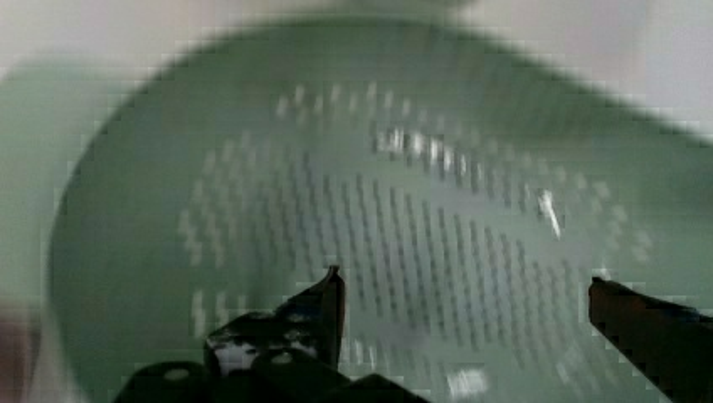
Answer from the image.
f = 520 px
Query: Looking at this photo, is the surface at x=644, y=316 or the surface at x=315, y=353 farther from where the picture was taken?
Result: the surface at x=644, y=316
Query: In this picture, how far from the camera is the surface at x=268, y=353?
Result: 103 mm
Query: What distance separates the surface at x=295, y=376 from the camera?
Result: 95 mm
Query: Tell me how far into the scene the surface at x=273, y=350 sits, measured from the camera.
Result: 104 mm
